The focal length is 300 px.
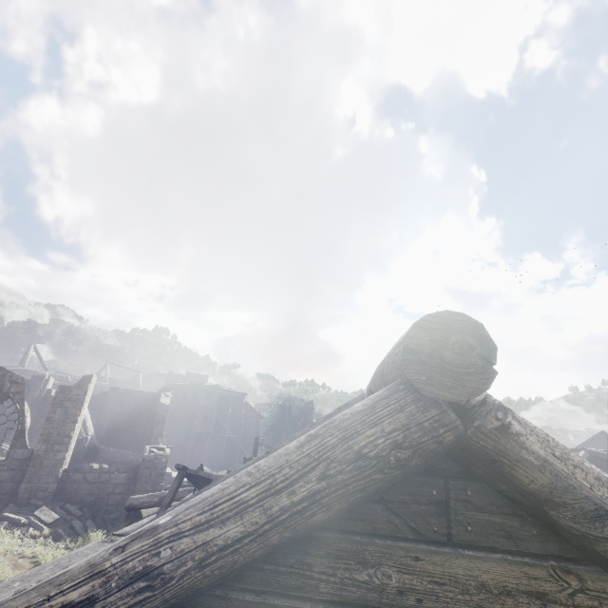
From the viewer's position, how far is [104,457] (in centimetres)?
1988

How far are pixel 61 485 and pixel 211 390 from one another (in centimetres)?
2387

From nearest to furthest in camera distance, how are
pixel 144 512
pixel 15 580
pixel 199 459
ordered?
pixel 15 580, pixel 144 512, pixel 199 459

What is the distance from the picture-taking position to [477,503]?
5.05ft

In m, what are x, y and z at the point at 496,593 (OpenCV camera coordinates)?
(0.90, 1.36, 1.43)

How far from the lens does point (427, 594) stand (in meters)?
1.45

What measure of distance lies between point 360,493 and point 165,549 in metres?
0.97

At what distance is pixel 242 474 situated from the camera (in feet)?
5.32

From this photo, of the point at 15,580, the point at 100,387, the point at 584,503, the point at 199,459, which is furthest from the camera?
the point at 100,387

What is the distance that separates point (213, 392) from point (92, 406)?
12.6 m

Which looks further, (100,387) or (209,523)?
(100,387)

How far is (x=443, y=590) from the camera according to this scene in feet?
4.75

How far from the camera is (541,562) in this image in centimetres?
145

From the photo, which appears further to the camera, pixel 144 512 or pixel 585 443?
pixel 585 443

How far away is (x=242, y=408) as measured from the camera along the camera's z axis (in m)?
41.5

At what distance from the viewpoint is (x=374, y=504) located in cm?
157

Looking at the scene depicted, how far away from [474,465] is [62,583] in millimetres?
2123

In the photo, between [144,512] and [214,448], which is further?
[214,448]

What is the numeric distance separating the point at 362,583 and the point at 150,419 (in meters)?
29.5

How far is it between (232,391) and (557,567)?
41.8 metres

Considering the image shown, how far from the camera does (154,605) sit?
1.40m

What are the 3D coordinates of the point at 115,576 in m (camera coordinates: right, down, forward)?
(-0.90, 1.29, 1.44)

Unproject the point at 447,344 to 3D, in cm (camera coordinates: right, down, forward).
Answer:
(71, 20, 149)
